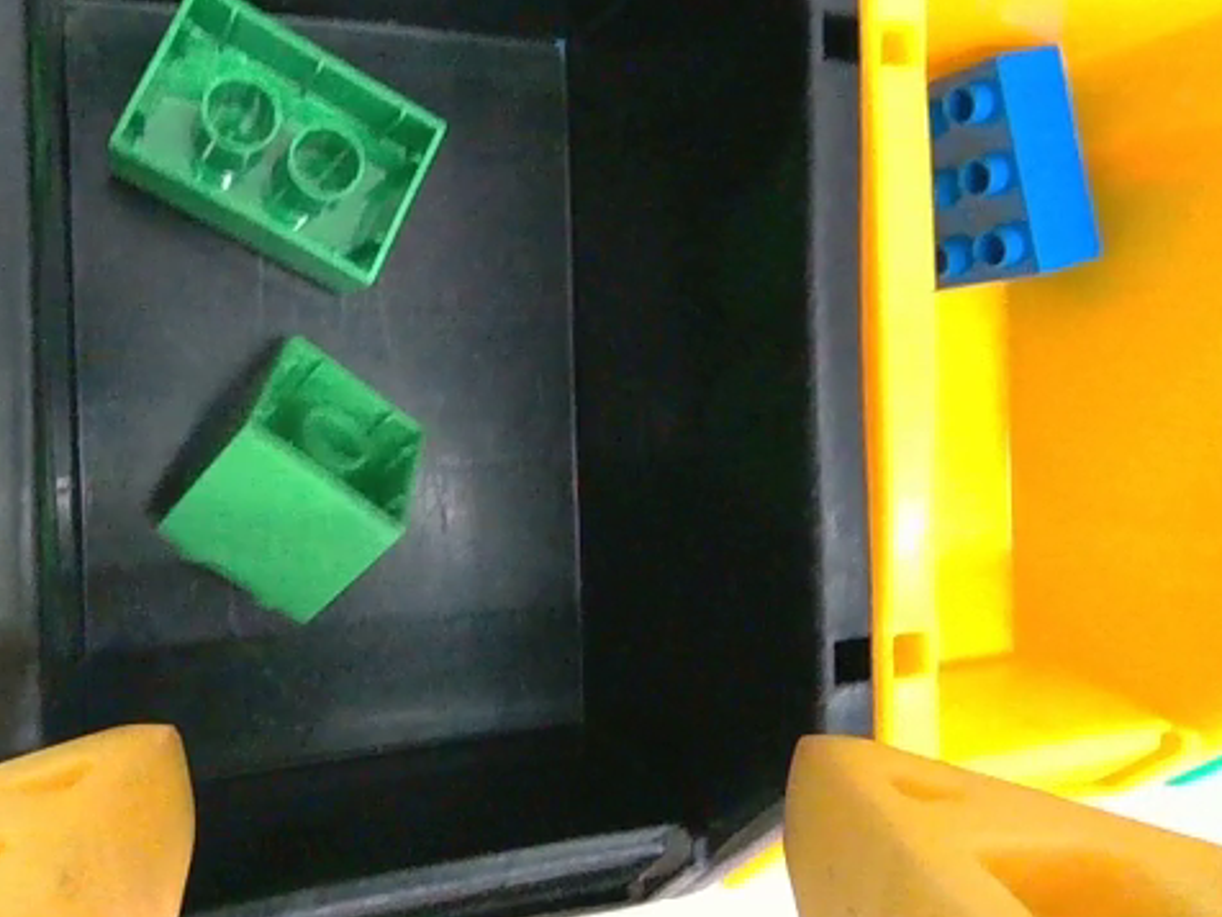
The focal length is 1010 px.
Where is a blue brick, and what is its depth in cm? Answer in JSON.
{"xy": [1007, 168], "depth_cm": 21.7}
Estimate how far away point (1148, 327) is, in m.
0.222
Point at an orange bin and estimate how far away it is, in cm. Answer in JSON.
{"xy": [1094, 437], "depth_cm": 23.3}
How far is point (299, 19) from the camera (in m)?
0.193
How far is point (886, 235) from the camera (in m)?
0.145
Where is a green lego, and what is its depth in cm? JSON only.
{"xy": [301, 502], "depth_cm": 16.5}
